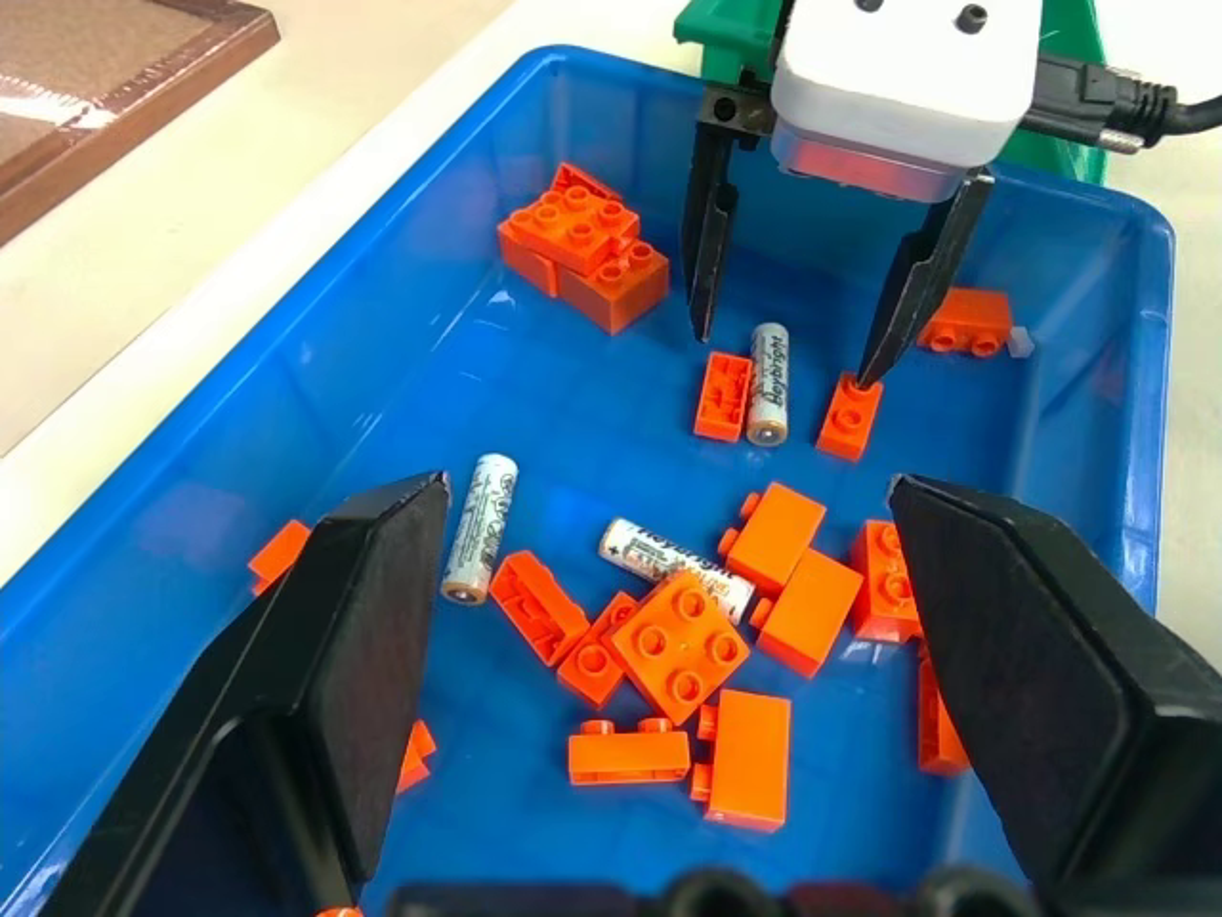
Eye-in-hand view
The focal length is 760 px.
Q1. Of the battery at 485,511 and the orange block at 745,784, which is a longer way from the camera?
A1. battery

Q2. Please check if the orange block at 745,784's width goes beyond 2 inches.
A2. no

